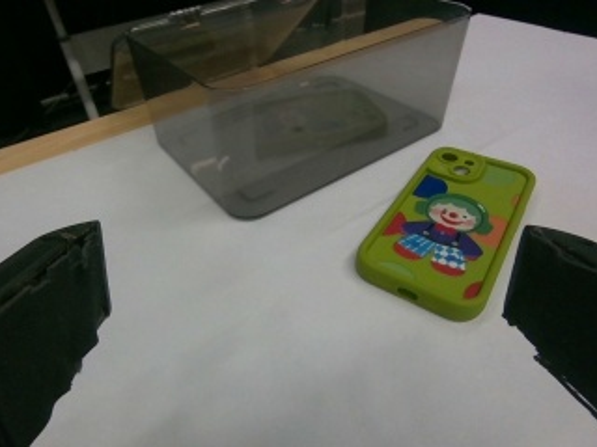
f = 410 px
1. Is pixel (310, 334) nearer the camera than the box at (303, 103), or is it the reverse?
pixel (310, 334)
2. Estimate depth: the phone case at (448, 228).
roughly 10.4 in
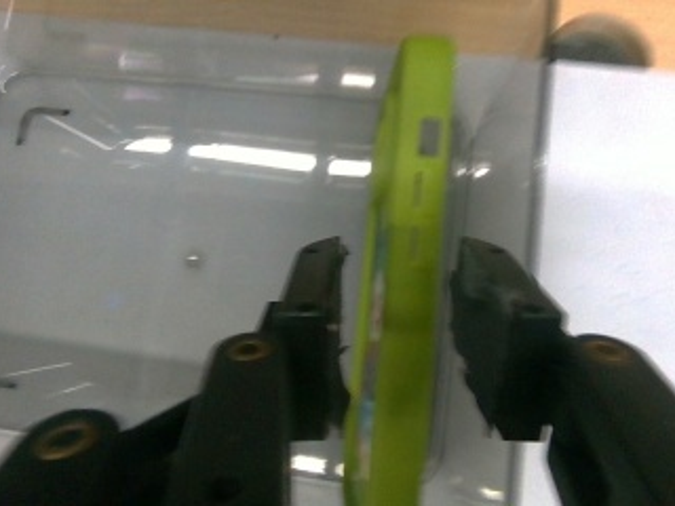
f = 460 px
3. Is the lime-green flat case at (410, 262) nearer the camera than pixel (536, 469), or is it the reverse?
the lime-green flat case at (410, 262)
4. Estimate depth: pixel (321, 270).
roughly 3.6 in
